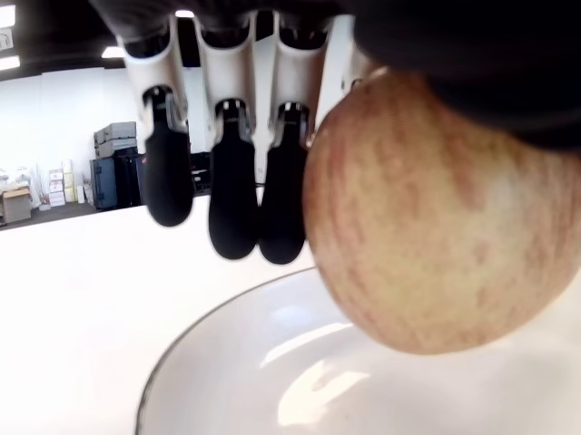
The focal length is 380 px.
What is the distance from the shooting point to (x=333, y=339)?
14.6 cm

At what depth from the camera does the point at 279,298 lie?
15.0 cm

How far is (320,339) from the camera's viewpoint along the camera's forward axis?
14.4cm

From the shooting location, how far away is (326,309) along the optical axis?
0.512 feet

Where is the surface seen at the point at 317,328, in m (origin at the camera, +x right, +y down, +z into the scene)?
(0.012, 0.044, 0.148)

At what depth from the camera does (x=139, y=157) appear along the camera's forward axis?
3.643m

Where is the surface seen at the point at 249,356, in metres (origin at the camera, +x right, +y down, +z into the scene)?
(-0.014, 0.049, 0.128)

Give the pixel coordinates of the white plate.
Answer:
[273, 381]

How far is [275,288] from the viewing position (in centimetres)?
15.2

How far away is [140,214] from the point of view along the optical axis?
528mm

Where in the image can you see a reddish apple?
(436, 218)

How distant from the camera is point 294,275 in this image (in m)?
0.160
